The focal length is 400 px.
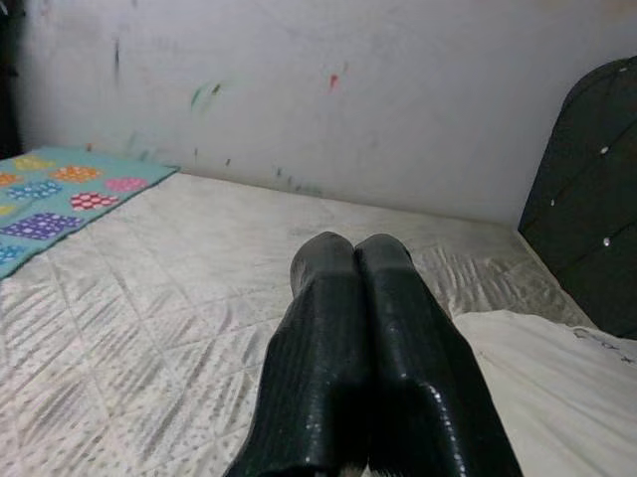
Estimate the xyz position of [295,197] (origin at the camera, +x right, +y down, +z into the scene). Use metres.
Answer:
(-0.086, -0.130, 1.373)

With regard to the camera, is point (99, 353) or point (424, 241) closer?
point (99, 353)

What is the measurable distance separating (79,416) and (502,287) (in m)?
0.915

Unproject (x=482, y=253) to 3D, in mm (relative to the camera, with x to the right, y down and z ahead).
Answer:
(465, 52, 1160)

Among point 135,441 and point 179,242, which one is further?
point 179,242

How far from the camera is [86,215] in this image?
3.476ft

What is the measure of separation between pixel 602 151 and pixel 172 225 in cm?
110.0

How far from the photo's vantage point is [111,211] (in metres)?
1.104

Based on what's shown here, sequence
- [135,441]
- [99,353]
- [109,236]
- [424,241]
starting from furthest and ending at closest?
1. [424,241]
2. [109,236]
3. [99,353]
4. [135,441]

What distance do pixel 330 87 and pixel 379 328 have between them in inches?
52.21

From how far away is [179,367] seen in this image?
0.638 metres

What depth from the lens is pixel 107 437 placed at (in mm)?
517

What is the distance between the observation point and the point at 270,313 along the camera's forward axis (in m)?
0.791

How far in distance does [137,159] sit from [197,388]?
111.8cm

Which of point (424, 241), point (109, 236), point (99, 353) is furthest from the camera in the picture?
point (424, 241)

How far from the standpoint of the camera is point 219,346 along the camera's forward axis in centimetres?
69.0

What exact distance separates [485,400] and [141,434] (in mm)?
580

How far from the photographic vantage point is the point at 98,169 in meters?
1.341

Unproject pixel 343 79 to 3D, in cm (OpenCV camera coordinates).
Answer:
(7.5, -49.9, 128.3)

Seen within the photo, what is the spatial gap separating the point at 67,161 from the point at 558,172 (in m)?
1.559

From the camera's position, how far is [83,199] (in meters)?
1.139

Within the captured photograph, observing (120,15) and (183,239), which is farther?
(120,15)

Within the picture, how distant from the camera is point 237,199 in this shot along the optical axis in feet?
4.233
